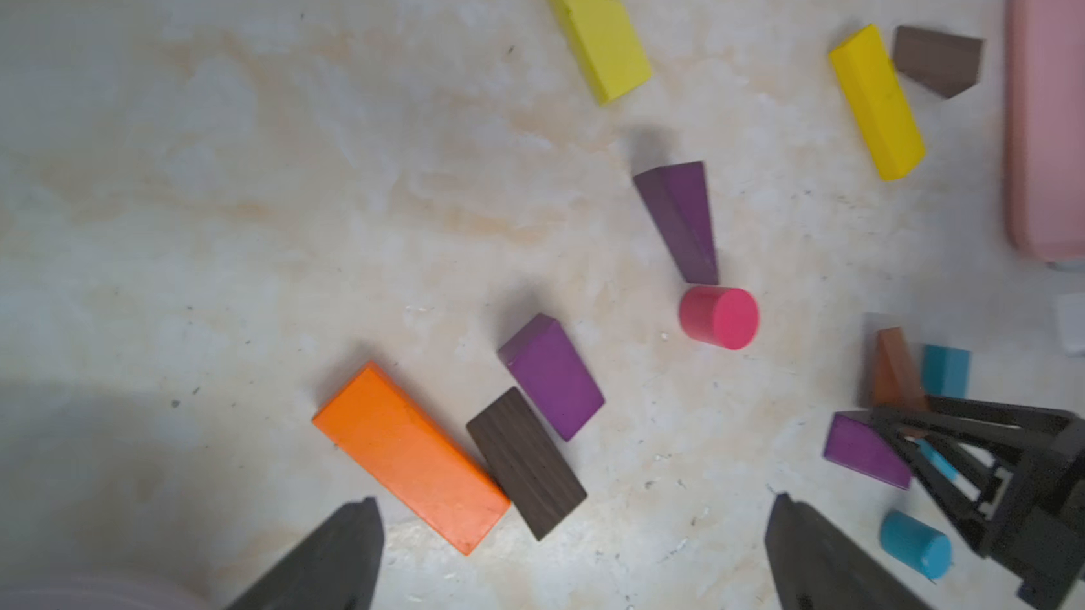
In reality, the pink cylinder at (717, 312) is 1.1 in wide.
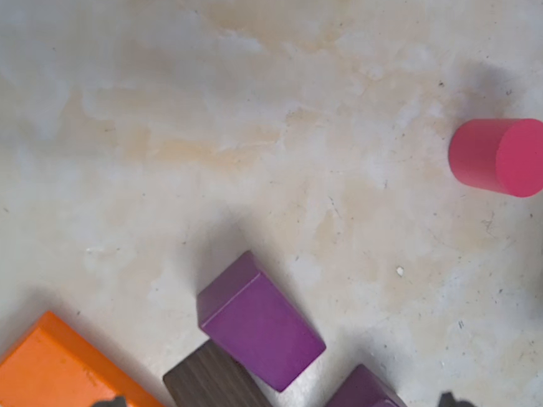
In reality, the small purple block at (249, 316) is 1.2 in wide.
